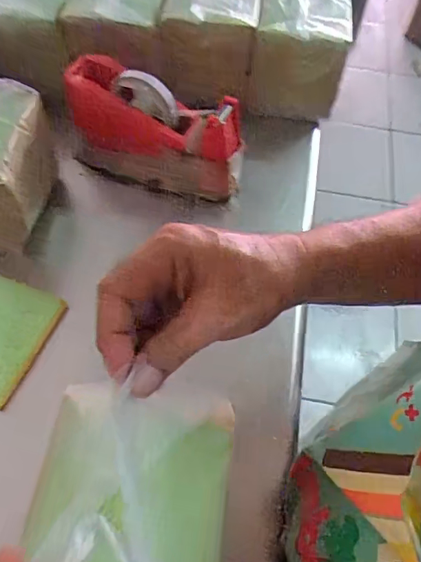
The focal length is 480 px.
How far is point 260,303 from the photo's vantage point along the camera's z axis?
275 millimetres

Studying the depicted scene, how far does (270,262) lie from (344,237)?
0.060 m

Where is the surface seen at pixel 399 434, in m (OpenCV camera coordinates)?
(0.098, 0.079, 0.250)

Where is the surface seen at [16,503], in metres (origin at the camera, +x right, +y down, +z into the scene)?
(-0.221, 0.254, 0.557)

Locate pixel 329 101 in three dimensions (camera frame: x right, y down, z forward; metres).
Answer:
(0.170, -0.258, 0.688)

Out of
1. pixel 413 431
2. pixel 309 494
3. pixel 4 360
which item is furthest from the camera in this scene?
pixel 4 360

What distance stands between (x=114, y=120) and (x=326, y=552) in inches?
17.81

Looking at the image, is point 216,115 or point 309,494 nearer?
point 309,494

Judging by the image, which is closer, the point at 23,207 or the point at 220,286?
the point at 220,286

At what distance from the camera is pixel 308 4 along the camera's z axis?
584 mm

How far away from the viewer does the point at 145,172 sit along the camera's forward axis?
559mm

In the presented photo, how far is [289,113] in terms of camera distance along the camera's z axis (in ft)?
2.304

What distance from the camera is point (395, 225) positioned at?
0.308 meters

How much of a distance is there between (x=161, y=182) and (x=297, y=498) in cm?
36.4

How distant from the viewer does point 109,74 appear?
1.691 ft

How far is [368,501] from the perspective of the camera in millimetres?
258

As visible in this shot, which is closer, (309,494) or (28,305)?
(309,494)

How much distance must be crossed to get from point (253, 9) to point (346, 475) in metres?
0.508

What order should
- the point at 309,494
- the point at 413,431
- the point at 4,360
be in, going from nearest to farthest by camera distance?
the point at 413,431 → the point at 309,494 → the point at 4,360

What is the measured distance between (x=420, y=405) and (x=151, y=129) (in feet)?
1.309

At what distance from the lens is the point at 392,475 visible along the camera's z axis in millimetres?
251

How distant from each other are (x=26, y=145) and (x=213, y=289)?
304 millimetres

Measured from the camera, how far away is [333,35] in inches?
21.99
